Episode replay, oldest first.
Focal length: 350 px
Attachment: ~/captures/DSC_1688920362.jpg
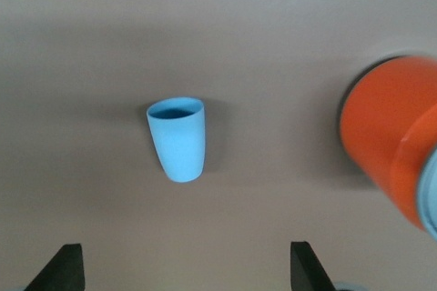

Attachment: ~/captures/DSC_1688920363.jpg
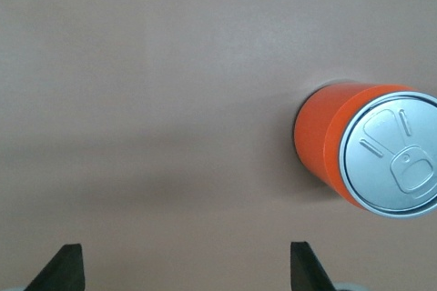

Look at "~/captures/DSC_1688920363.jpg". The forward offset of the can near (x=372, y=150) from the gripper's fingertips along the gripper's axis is 28.0cm.
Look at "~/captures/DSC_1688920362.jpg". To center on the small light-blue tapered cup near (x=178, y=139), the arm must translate left.
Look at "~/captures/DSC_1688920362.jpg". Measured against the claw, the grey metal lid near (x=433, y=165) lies right.
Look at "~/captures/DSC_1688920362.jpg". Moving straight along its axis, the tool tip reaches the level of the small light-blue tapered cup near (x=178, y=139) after 30.6cm.
